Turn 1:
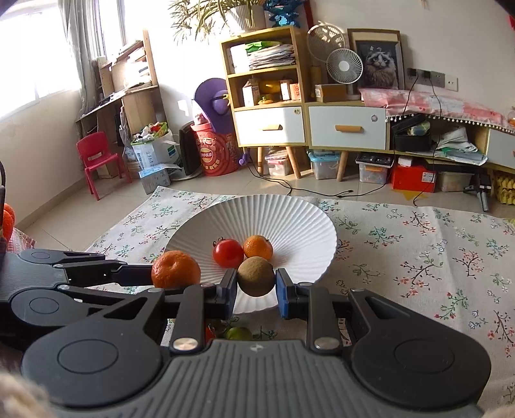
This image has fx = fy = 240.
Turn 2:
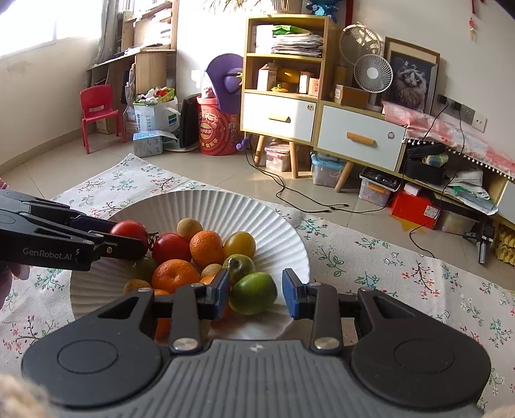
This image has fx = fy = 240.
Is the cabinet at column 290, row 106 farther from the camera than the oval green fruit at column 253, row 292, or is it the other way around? Looks like the cabinet.
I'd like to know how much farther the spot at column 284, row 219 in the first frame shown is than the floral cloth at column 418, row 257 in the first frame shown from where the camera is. The spot at column 284, row 219 in the first frame shown sits 3.1 inches further back.
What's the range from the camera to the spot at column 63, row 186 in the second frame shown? Somewhere near 41.2 inches.
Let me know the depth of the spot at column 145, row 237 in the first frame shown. Somewhere near 15.7 inches.
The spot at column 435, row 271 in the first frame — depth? That's 8.9 inches.
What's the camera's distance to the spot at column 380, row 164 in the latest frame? Estimated at 35.5 inches.
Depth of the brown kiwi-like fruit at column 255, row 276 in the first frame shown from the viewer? It's 5.3 inches away.
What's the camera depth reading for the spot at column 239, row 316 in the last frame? Approximately 6.7 inches.
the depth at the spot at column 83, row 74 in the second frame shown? The spot at column 83, row 74 in the second frame shown sits about 62.6 inches away.
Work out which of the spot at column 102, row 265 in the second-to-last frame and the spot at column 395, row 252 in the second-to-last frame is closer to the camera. The spot at column 102, row 265 in the second-to-last frame is in front.
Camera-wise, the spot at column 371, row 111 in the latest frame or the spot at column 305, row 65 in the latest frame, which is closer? Closer: the spot at column 371, row 111 in the latest frame
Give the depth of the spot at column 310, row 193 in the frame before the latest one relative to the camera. That's 44.5 inches.
